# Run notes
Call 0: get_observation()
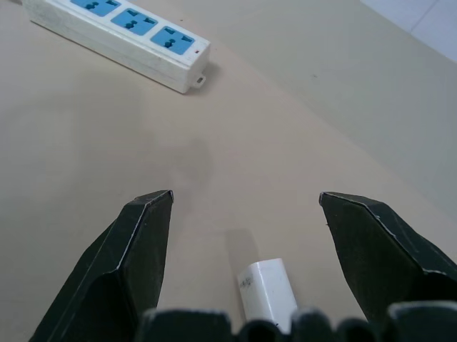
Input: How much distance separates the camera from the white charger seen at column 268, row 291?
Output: 16.9 centimeters
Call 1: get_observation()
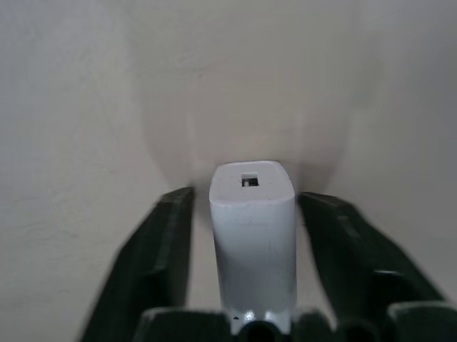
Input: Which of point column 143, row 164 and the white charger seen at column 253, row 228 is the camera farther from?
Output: Point column 143, row 164
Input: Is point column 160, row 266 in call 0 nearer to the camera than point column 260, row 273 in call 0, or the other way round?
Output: Point column 160, row 266 in call 0
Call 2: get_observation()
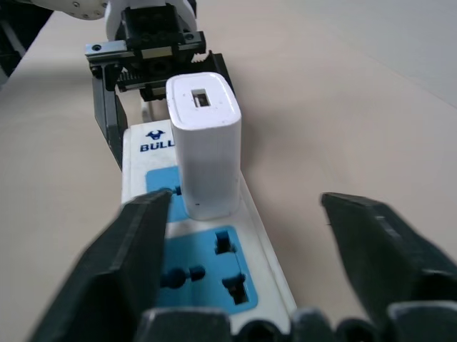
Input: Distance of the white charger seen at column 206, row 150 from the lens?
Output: 9.9 centimeters
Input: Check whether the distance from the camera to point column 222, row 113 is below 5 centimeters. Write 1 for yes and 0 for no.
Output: 0
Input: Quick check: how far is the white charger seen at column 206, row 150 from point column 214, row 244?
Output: 3.7 centimeters
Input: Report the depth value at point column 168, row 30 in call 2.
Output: 18.1 centimeters
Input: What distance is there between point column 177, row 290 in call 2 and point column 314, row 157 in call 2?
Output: 12.8 centimeters
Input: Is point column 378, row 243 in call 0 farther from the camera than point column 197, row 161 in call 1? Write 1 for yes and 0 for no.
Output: 0
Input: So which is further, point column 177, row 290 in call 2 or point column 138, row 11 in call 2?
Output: Point column 138, row 11 in call 2
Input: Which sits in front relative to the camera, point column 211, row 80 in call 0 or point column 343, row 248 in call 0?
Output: Point column 343, row 248 in call 0
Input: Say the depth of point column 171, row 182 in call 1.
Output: 11.0 centimeters
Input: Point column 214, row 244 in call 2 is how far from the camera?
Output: 10.9 centimeters
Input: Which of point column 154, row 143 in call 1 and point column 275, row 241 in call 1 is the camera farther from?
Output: Point column 154, row 143 in call 1
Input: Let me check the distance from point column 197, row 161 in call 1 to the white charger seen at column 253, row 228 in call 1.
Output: 3.9 centimeters
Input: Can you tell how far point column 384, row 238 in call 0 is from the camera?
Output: 6.7 centimeters
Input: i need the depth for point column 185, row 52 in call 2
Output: 18.1 centimeters
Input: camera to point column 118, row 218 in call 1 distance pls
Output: 11.8 centimeters
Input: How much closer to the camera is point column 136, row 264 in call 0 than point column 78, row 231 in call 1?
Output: 5.8 centimeters
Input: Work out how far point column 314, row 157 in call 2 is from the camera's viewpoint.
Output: 18.7 centimeters
